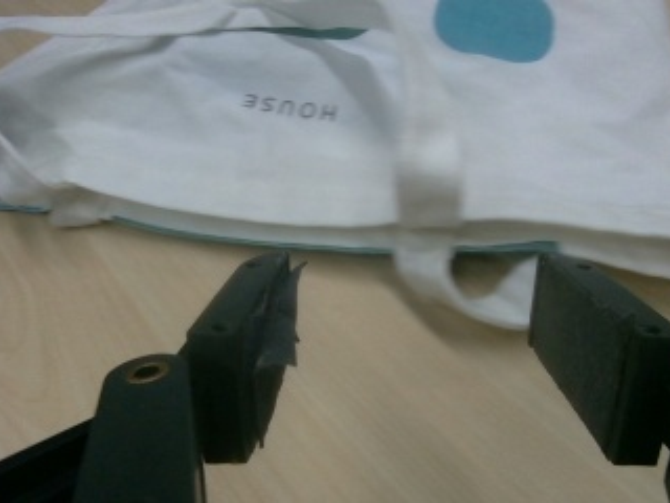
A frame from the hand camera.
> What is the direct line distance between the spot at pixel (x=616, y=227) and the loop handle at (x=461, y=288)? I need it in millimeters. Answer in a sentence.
I'd say 65 mm.
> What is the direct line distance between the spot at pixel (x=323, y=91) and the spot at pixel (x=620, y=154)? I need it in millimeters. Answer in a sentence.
I'd say 155 mm.
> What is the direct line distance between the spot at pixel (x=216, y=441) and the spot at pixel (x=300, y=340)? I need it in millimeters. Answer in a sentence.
I'd say 117 mm.
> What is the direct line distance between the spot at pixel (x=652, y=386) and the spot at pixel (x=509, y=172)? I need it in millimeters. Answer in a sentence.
I'd say 154 mm.
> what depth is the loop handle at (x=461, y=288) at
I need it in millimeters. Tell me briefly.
189 mm.
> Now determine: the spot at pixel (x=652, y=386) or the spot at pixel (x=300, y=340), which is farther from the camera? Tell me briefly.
Looks like the spot at pixel (x=300, y=340).
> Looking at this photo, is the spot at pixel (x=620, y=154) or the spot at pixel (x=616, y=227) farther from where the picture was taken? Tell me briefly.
Looks like the spot at pixel (x=620, y=154).
